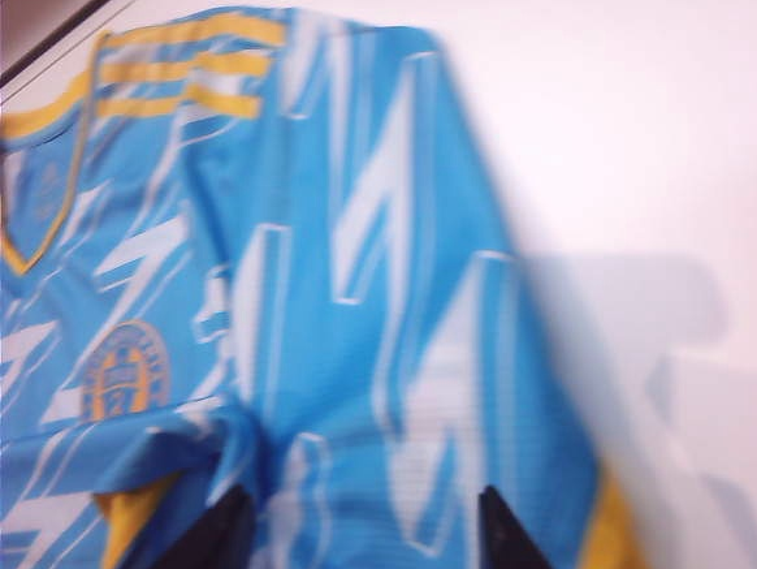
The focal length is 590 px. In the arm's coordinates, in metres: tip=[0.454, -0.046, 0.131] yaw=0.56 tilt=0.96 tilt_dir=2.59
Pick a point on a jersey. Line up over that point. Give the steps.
Jersey: at (338, 293)
Spot straight below the gripper: (563, 485)
Error right in the picture ≈ -0.087 m
Error up in the picture ≈ 0.066 m
Picture right, in the arm's axes = (cos(yaw), sin(yaw)) = (cos(0.56), sin(0.56)) = (0.847, 0.531)
Picture up, in the arm's axes = (-sin(yaw), cos(yaw)) = (-0.531, 0.847)
Move = error right × picture right + error up × picture up = -0.087 × (0.847, 0.531) + 0.066 × (-0.531, 0.847) = (-0.109, 0.010) m
New position = tip + move = (0.454, -0.046) + (-0.109, 0.010) = (0.345, -0.036) m
Distance to move = √((-0.109)² + 0.010²) = 0.109 m
Already lined up (within 0.02 m)? 0.109 ≥ 0.02, so no
